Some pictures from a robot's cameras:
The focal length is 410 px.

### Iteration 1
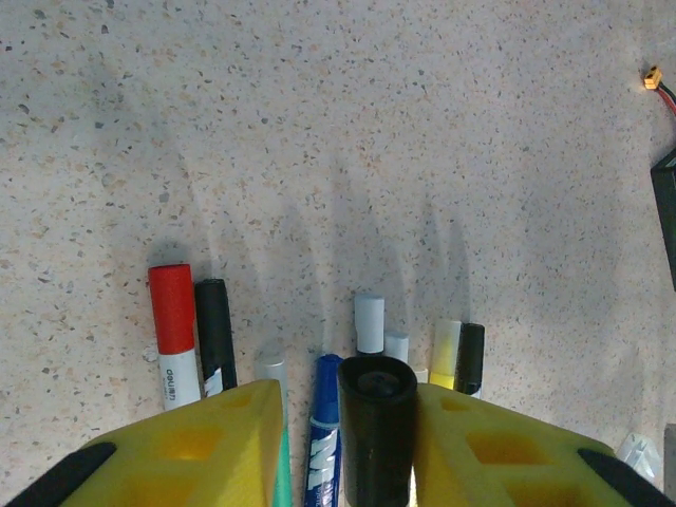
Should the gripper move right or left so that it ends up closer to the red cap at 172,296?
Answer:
left
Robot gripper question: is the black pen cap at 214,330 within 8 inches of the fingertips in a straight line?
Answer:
yes
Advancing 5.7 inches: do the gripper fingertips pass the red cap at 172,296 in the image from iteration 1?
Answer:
yes

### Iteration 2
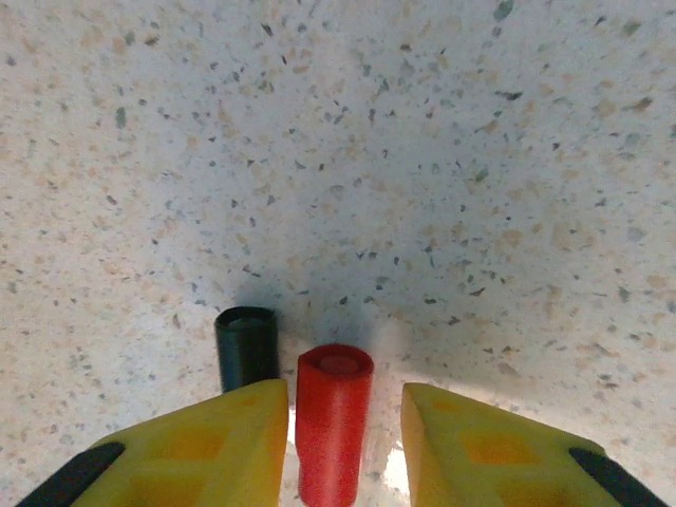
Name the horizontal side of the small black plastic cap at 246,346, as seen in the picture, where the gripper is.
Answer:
right
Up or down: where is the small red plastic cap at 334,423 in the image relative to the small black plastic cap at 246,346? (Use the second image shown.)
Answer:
down
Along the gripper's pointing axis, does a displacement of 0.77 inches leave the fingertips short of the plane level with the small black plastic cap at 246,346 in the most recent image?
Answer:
no
